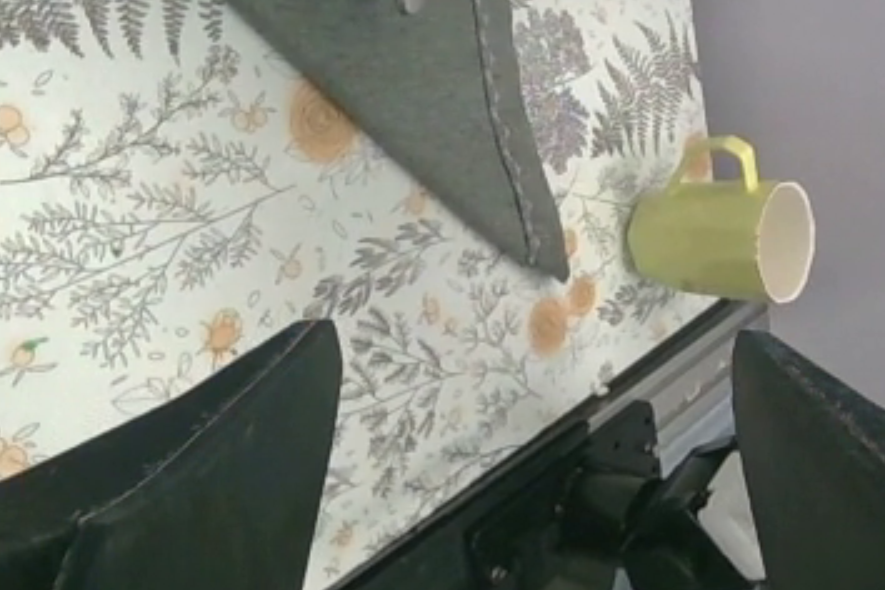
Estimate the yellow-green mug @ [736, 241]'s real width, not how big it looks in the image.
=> 120 mm.
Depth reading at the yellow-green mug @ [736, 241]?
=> 629 mm.
